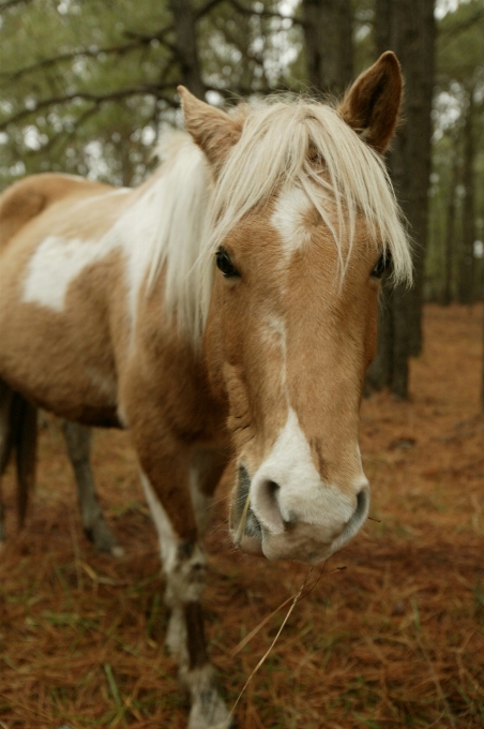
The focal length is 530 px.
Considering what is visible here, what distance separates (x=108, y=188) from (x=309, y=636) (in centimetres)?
294

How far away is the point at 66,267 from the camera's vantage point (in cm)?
271

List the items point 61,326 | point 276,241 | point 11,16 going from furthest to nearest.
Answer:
point 11,16, point 61,326, point 276,241

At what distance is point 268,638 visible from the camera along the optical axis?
2465mm

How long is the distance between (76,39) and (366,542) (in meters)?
6.12

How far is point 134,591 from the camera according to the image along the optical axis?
293 cm

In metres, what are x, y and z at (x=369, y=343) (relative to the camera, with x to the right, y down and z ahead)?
(0.38, -0.06, 1.58)

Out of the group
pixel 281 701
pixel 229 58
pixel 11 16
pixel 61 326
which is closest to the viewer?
pixel 281 701

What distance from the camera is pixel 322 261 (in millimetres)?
1349

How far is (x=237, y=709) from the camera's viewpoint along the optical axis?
2123 mm

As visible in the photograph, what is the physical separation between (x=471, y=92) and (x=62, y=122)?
42.1 ft

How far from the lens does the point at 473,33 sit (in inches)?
431

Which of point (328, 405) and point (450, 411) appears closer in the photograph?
point (328, 405)

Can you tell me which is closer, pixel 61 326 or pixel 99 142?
pixel 61 326

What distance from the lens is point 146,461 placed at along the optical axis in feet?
7.08

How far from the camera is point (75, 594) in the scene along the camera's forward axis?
293 cm

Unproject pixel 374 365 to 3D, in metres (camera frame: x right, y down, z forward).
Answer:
(1.56, 0.01, 6.21)

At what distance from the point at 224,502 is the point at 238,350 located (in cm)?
219

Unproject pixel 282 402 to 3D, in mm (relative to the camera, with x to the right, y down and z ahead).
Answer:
(94, 89, 1234)

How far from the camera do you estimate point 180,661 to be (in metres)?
2.23

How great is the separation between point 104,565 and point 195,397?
5.70 ft

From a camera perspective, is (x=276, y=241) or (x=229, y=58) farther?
(x=229, y=58)

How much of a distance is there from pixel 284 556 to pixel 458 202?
3080cm
